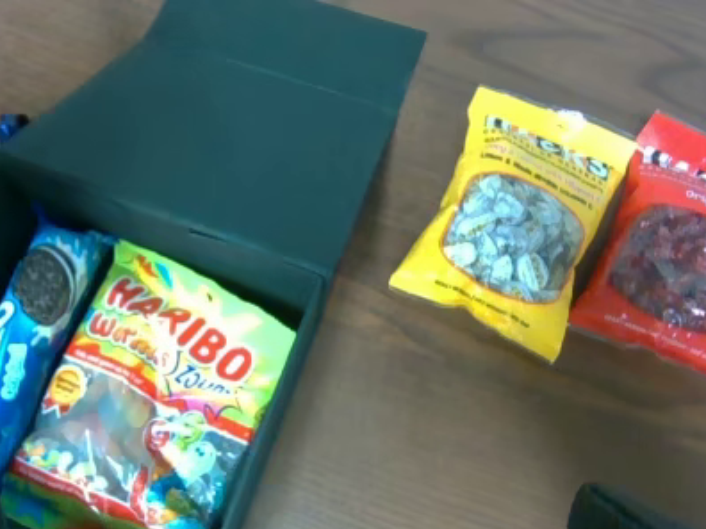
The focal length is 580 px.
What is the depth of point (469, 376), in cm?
36.5
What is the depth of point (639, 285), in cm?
35.0
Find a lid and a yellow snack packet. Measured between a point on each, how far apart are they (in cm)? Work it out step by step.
Lid: at (221, 132), depth ~ 36.9 cm
Yellow snack packet: at (494, 255), depth ~ 35.7 cm
Difference across the image ~ 18.7 cm
Depth difference = 36.9 - 35.7 = 1.2 cm
Distance = sqrt(difference across the image**2 + depth difference**2) = sqrt(18.7**2 + 1.2**2) = 18.7 cm
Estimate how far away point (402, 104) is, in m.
0.42
